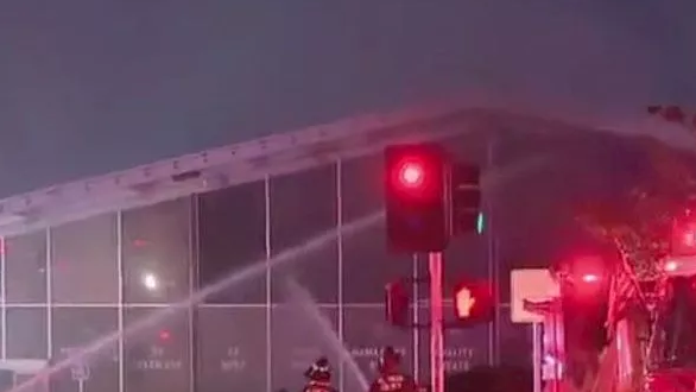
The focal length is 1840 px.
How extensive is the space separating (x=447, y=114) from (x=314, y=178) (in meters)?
2.12

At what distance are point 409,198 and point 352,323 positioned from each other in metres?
8.91

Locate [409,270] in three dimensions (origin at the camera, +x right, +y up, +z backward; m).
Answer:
(0.88, -1.07, -26.70)

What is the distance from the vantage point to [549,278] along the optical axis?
18183mm

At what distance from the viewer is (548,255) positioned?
2682 centimetres

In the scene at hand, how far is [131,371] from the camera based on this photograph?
2588 centimetres

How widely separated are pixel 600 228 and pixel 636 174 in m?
5.63

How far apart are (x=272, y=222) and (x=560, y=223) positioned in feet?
13.7

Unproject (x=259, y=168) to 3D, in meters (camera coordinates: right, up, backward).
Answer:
(-1.27, 0.40, -26.35)

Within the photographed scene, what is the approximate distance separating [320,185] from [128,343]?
3528 mm

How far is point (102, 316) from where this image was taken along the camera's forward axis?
25962 mm

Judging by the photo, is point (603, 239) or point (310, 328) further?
point (310, 328)

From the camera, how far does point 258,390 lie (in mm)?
26037

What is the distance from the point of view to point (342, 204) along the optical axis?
26.4 m

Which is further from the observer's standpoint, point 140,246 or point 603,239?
point 140,246

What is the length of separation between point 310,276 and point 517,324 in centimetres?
316

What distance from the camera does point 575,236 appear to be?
26637mm

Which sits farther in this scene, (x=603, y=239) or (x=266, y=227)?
(x=266, y=227)

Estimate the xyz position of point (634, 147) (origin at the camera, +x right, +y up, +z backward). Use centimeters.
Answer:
(416, 70, -2679)

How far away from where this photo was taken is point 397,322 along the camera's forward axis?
59.6 ft

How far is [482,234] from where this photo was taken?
87.5 feet
